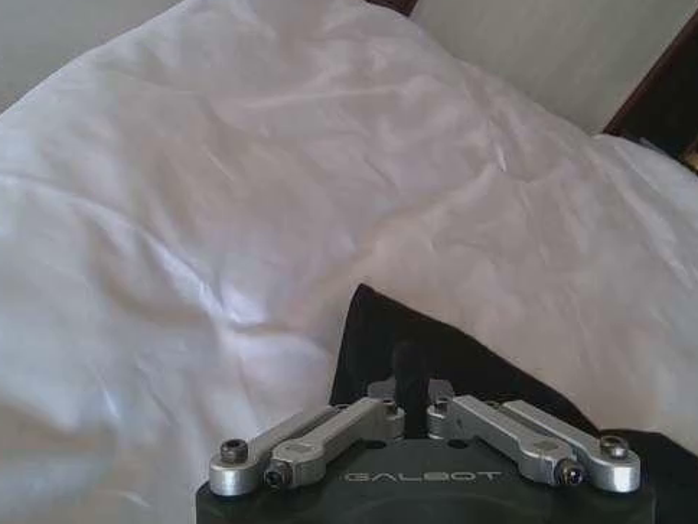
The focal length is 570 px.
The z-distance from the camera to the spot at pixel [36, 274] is twenty-three centimetres.
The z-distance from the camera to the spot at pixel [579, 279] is sixty-one centimetres.
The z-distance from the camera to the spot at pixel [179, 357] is twenty-seven centimetres.
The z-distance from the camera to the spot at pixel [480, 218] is sixty centimetres.
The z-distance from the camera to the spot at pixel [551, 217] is seventy-four centimetres.
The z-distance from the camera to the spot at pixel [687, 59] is three hundred twenty-eight centimetres.
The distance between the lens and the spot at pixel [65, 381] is twenty-two centimetres.
